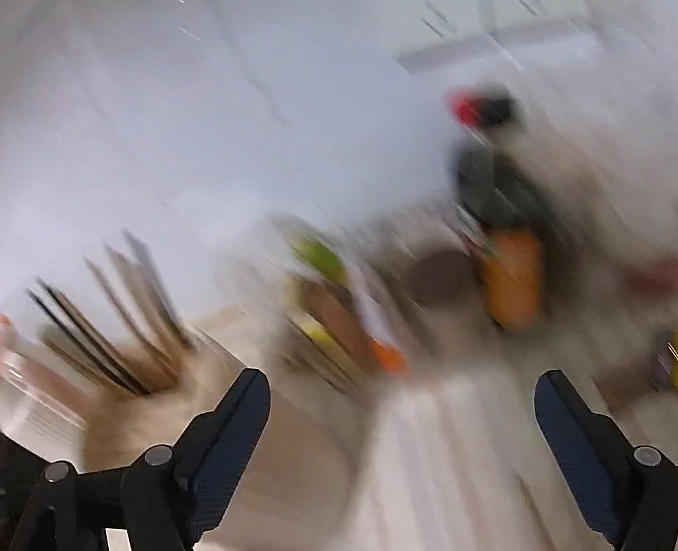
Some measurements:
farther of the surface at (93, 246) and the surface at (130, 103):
surface at (93, 246)
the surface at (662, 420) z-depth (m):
0.253
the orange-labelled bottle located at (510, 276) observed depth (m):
0.291
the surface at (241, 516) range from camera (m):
0.211
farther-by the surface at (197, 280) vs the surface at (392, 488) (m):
0.113
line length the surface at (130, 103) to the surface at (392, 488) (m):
0.419
